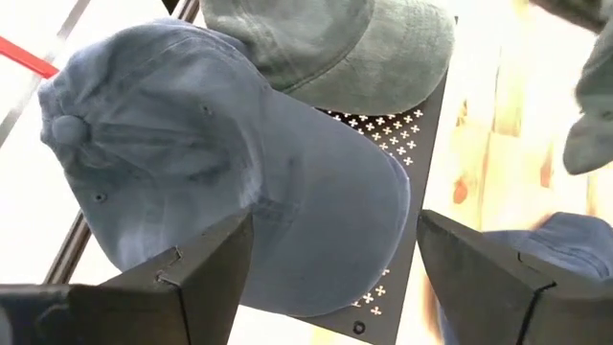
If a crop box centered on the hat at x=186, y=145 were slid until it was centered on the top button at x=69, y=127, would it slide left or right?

Left.

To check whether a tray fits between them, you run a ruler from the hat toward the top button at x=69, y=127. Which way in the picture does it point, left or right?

Left.

